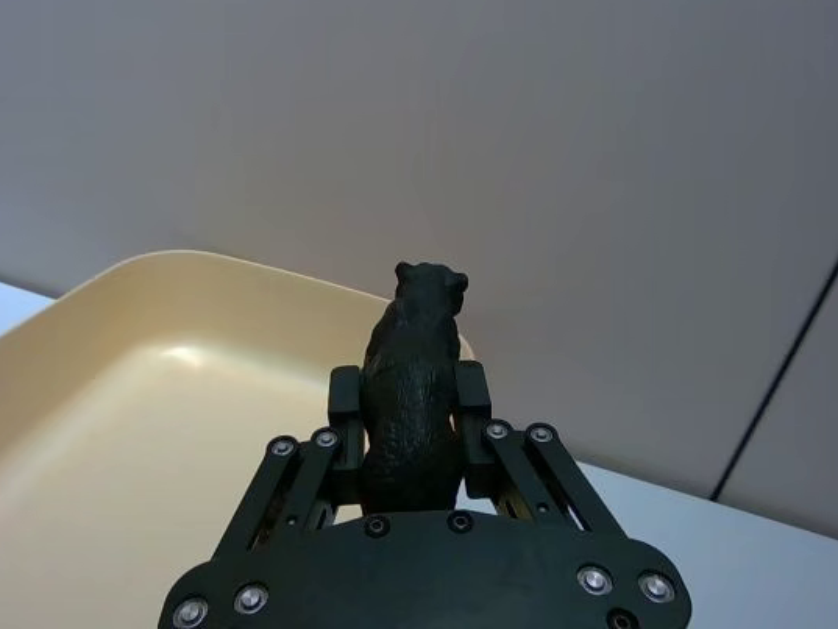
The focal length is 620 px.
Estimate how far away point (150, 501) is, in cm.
34.4
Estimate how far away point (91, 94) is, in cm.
39.7
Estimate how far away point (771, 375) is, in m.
0.356
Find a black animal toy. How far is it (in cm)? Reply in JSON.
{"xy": [415, 355], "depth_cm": 16.1}
